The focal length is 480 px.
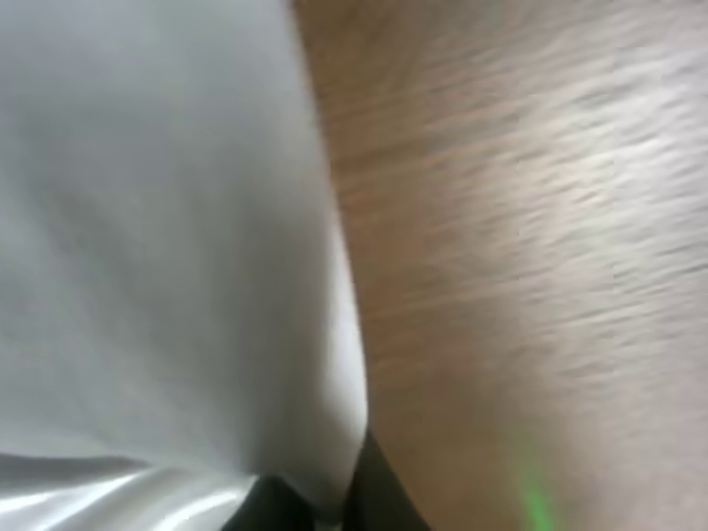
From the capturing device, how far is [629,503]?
16.0 cm

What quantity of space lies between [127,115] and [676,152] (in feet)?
0.265

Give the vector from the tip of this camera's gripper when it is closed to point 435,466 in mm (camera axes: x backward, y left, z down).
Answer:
(-39, -28, 21)

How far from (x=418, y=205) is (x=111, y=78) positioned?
0.048m

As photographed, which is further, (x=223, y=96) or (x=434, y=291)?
(x=434, y=291)

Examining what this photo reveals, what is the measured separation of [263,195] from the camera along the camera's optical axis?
74 millimetres

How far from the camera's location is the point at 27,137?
0.212 feet

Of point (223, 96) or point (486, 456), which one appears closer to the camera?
point (223, 96)

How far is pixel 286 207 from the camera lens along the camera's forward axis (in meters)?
0.075

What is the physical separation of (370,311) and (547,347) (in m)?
0.040

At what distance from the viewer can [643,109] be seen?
69mm

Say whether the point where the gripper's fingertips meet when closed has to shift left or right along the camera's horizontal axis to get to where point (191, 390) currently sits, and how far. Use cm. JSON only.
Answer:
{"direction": "left", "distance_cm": 2.7}

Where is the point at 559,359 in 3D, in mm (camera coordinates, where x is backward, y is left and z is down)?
(-106, -44, 20)

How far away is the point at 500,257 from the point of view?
0.085 m

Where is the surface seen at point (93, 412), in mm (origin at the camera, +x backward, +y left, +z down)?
(-96, 54, 30)

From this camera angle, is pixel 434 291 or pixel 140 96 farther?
pixel 434 291

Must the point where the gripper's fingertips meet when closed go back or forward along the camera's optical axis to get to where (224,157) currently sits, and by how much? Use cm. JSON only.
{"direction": "back", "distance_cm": 2.5}

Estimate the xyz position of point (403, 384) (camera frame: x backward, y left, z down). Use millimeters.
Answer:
(-108, -11, 26)

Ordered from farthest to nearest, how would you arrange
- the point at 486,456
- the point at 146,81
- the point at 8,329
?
the point at 486,456 → the point at 8,329 → the point at 146,81

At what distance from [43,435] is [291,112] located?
0.285 ft

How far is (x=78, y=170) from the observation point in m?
0.068

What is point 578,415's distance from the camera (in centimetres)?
12.2

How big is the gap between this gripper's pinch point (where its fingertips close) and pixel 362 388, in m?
0.013

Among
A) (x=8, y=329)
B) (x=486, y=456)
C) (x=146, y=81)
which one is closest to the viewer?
(x=146, y=81)

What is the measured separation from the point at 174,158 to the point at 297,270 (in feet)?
0.088

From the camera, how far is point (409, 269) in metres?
0.085

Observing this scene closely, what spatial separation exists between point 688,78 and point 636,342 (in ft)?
0.190
